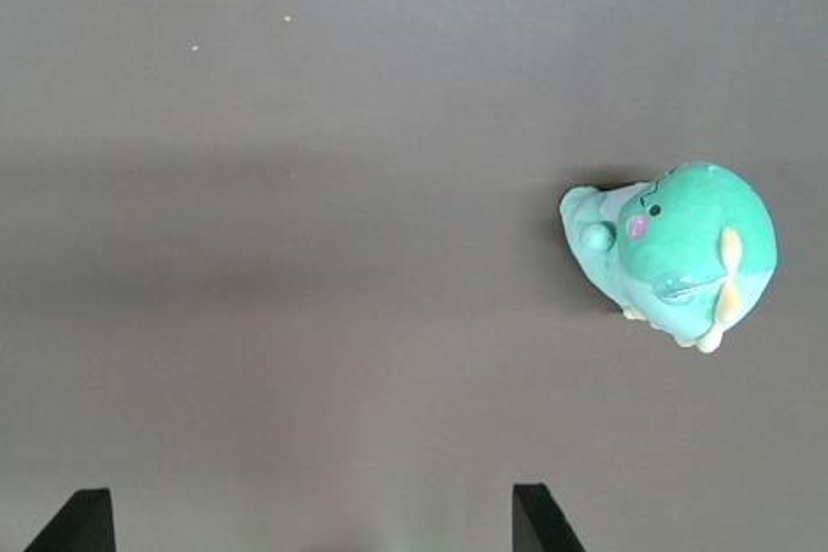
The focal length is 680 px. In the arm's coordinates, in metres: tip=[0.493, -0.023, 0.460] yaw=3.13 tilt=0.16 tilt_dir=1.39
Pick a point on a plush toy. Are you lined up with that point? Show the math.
Plush toy: at (676, 247)
Spot straight below the gripper: (354, 179)
Gap right in the picture ~ 0.217 m
Gap up in the picture ~ -0.019 m
Picture right, in the arm's axes = (cos(yaw), sin(yaw)) = (cos(3.13), sin(3.13)) = (-1.000, 0.012)
Picture up, in the arm's axes = (-sin(yaw), cos(yaw)) = (-0.012, -1.000)
Move = gap right * picture right + gap up * picture up = 0.217 * (-1.000, 0.012) + (-0.019) * (-0.012, -1.000) = (-0.217, 0.022) m
Target = tip + move = (0.493, -0.023) + (-0.217, 0.022) = (0.276, -0.001) m
Distance to move = sqrt((-0.217)**2 + 0.022**2) = 0.218 m
Lined up (within 0.02 m)? 0.218 >= 0.02, so no
